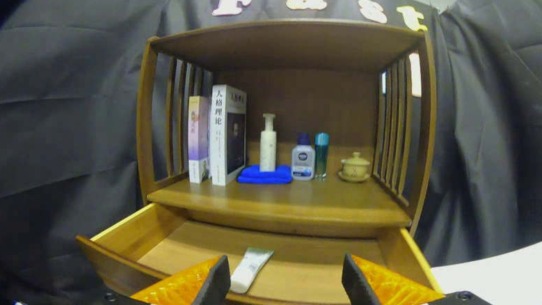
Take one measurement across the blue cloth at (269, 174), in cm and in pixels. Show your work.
True size ≈ 12.5 cm
Edges: (240, 174), (290, 174)
Size in the image = 290 - 240 = 50 px
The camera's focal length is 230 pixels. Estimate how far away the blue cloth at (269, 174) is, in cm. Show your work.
Depth = focal length * true size / size in the image = 230 * 12.5 / 50 = 57.5 cm
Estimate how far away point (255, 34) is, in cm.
38.4
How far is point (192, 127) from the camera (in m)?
0.503
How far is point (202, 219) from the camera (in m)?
0.534
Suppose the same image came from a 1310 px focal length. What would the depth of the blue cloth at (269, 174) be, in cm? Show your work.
Depth = focal length * true size / size in the image = 1310 * 12.5 / 50 = 327.5 cm
